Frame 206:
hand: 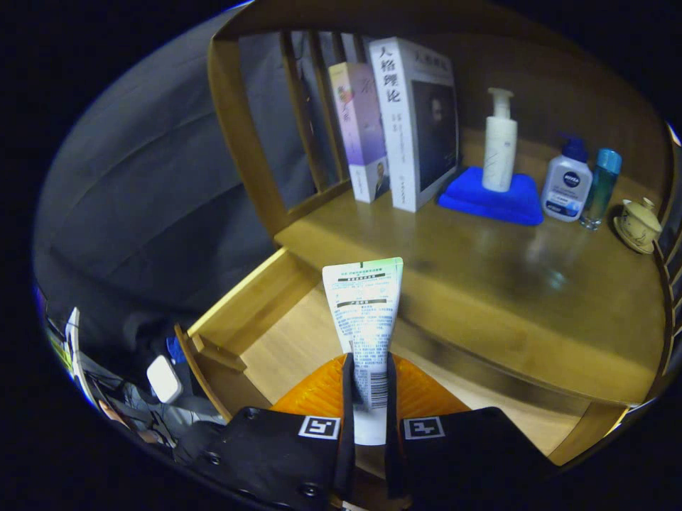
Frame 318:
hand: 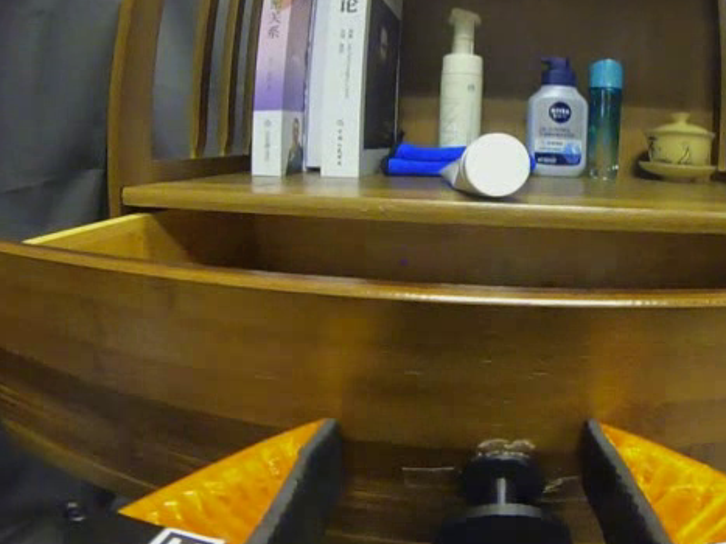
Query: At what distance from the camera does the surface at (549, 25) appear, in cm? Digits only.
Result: 52.1
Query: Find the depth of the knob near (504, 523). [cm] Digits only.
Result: 11.1
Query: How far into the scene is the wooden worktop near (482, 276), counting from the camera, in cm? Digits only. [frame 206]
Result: 18.1
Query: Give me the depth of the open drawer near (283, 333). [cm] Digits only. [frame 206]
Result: 31.2
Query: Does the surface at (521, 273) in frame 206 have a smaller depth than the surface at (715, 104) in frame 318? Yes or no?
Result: Yes
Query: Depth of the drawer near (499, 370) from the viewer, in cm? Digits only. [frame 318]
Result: 13.7
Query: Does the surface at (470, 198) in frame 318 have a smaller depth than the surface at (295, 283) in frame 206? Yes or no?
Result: Yes
